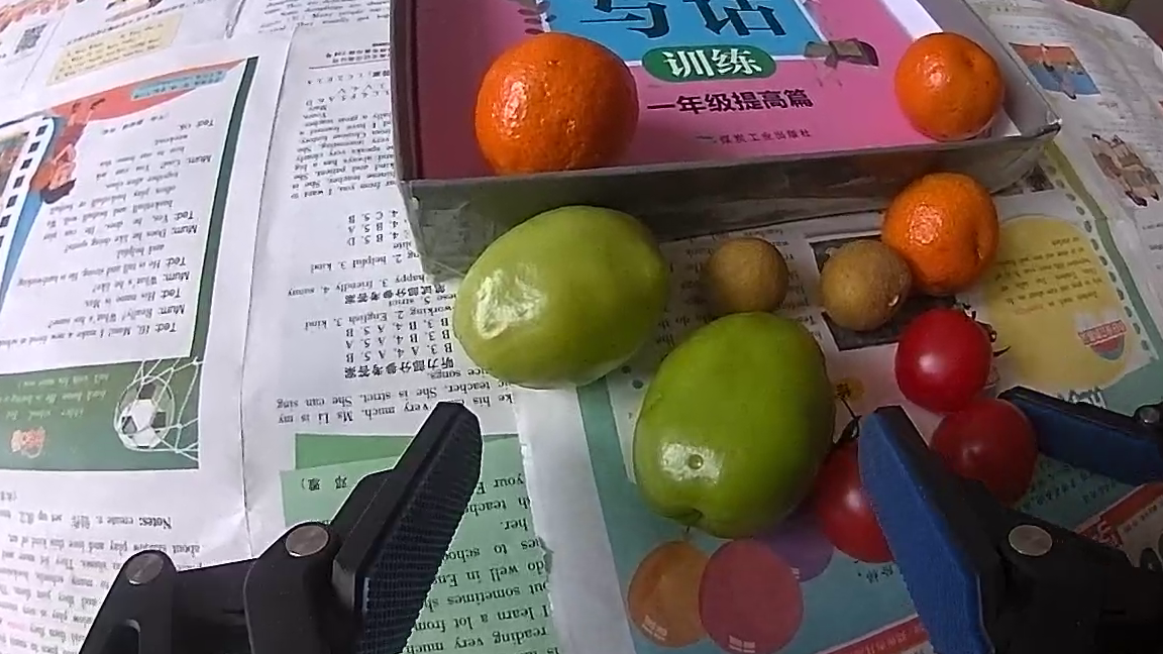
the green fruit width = 1.6 inches
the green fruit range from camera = 4.7 inches
